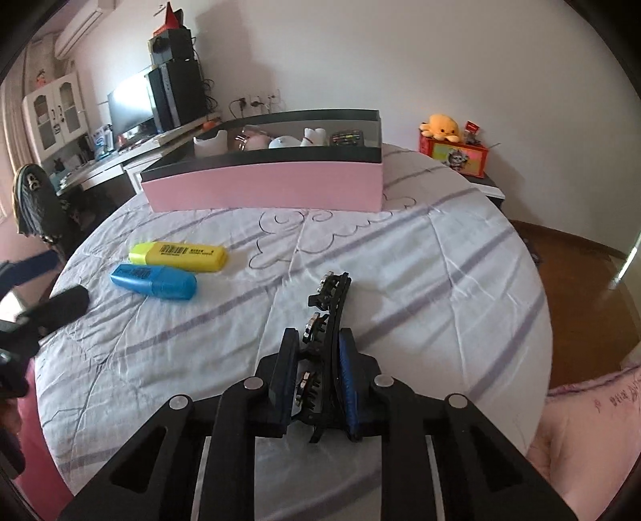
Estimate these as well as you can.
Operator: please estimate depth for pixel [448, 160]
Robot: 93.9 cm.
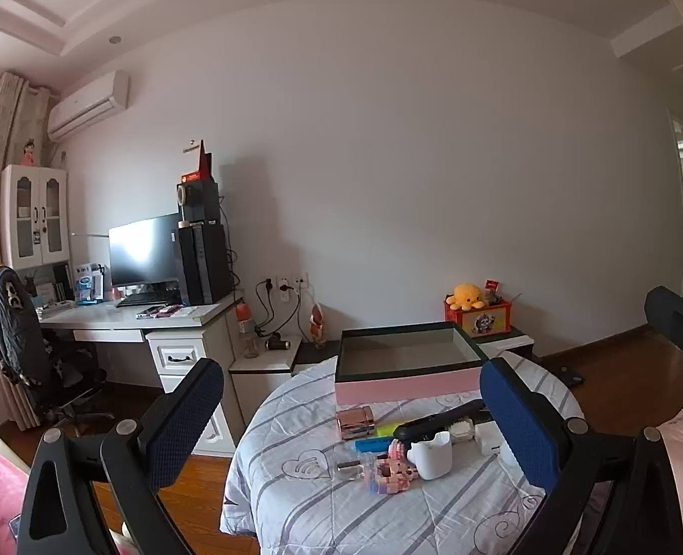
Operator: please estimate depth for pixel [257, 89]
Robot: 149.9 cm.
